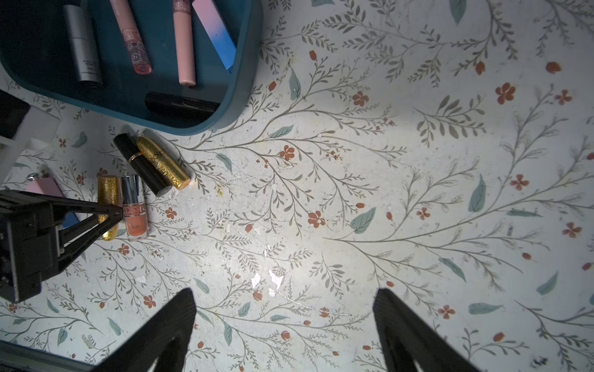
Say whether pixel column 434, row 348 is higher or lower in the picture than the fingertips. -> lower
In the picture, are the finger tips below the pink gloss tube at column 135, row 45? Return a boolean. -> true
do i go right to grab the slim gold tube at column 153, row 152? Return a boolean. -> false
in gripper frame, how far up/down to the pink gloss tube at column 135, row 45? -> up: 11.0 cm
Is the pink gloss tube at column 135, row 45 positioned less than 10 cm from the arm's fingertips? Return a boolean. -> false
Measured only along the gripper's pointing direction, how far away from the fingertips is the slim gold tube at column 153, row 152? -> 16.1 cm
